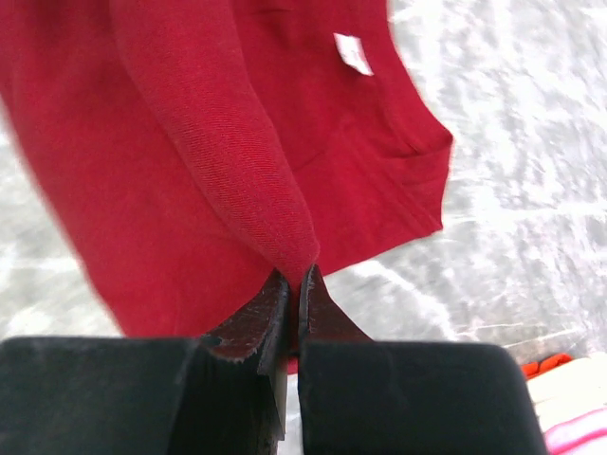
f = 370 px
Q: What's the depth to the spot at x=75, y=206?
A. 0.22 m B. 2.02 m C. 0.46 m D. 0.97 m
A: A
Q: What's the depth to the spot at x=527, y=336?
A. 0.32 m B. 0.61 m
A: A
Q: What's the depth to the spot at x=127, y=175?
A. 0.05 m B. 0.11 m C. 0.22 m
A: C
